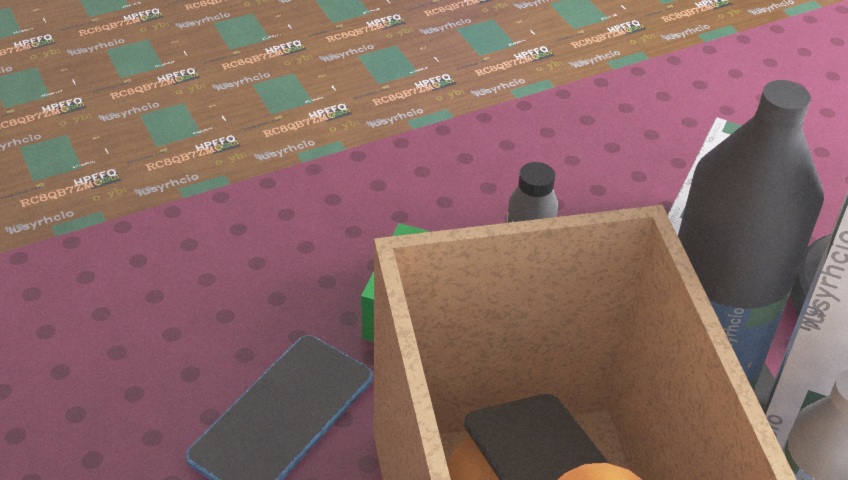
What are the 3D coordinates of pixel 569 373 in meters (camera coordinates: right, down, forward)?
(0.112, 0.103, 0.916)

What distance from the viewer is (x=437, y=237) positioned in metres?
0.787

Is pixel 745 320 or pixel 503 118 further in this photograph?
pixel 503 118

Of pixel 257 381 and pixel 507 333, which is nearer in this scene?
pixel 507 333

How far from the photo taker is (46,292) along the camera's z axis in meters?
1.036

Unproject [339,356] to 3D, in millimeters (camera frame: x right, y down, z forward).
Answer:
(-70, 96, 986)

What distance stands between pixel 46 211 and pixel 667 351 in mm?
1474

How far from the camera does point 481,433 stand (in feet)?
2.732

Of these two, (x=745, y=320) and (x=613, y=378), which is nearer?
(x=745, y=320)

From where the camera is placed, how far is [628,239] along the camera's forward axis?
2.686 feet

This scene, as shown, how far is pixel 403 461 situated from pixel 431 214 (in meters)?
0.389

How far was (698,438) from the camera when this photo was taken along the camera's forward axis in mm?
772

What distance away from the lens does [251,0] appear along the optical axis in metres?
2.497

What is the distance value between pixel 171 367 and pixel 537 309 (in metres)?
0.322

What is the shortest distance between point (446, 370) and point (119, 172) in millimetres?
1364

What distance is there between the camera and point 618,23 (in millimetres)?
2480

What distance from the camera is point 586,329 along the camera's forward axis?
88.1 centimetres
